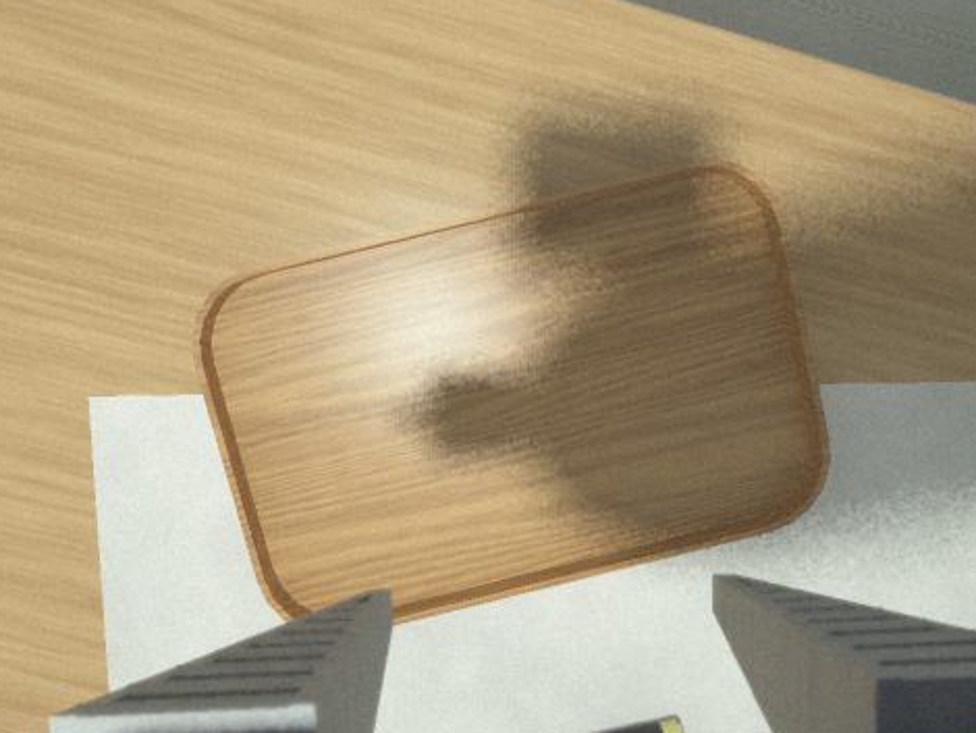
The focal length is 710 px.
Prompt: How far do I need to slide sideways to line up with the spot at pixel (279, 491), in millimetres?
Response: 113 mm left

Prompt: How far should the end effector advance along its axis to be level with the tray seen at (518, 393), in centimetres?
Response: 21.5 cm

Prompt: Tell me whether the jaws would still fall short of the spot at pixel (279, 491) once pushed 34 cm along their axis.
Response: no

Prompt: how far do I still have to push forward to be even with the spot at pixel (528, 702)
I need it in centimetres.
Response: 21.8 cm

